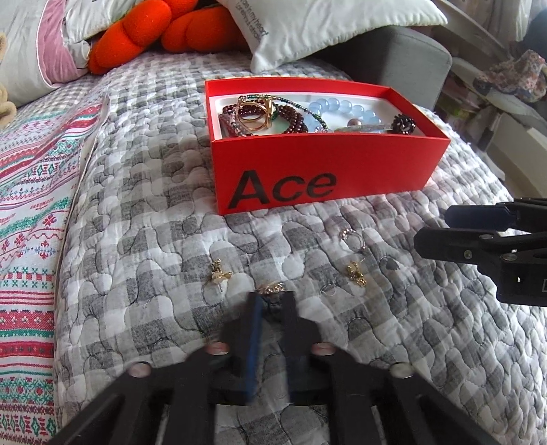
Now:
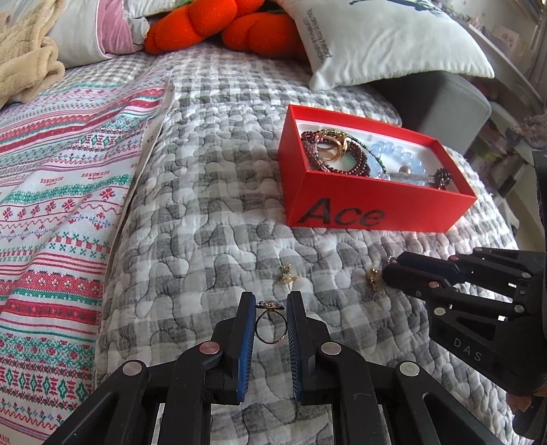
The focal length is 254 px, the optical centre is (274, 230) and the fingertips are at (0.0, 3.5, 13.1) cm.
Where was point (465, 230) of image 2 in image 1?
[446, 183]
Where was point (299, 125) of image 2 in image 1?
[220, 100]
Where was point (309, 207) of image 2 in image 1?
[235, 186]
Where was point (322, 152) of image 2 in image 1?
[248, 123]
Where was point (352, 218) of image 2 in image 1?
[295, 190]
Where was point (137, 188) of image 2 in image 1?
[73, 208]
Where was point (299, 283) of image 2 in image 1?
[235, 281]
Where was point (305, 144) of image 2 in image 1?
[224, 117]
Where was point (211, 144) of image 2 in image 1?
[138, 146]
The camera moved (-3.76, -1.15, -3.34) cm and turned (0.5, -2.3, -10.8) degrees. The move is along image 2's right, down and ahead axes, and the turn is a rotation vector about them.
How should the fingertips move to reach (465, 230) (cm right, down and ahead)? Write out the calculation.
In image 1: (446, 183)
Lens distortion: too large to triangulate
Depth by eye ≈ 24.1 cm
Right of the camera ≈ 23.0 cm
Down from the camera ≈ 0.0 cm
Offset = (right, down, depth) - fingertips = (23.0, 0.0, 24.1) - (0.0, 3.5, 13.1) = (23.0, -3.5, 11.0) cm
If I closed now, would that point be between the fingertips? no
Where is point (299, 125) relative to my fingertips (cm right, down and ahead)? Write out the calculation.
In image 1: (220, 100)
Lens distortion: too large to triangulate
Depth by eye ≈ 21.3 cm
Right of the camera ≈ 2.3 cm
Down from the camera ≈ -9.5 cm
Offset = (right, down, depth) - fingertips = (2.3, -9.5, 21.3) - (0.0, 3.5, 13.1) = (2.3, -13.0, 8.2) cm
If I closed now, would that point be between the fingertips? no
